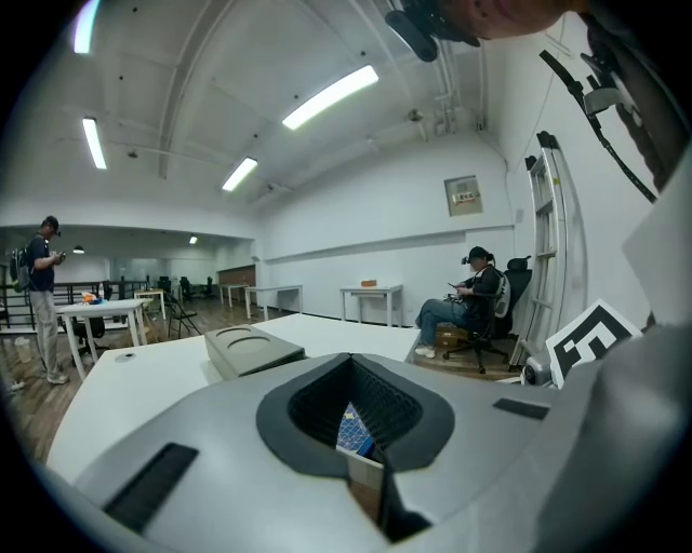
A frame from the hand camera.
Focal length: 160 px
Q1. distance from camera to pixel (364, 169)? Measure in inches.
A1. 101.8 in

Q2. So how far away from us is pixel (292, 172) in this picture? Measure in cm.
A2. 304.3 cm

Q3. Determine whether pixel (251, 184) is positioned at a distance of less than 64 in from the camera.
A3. No

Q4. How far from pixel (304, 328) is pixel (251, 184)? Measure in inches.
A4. 168.6 in

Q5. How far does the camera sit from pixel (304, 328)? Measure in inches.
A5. 22.5 in

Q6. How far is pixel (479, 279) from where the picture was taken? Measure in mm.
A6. 1271 mm

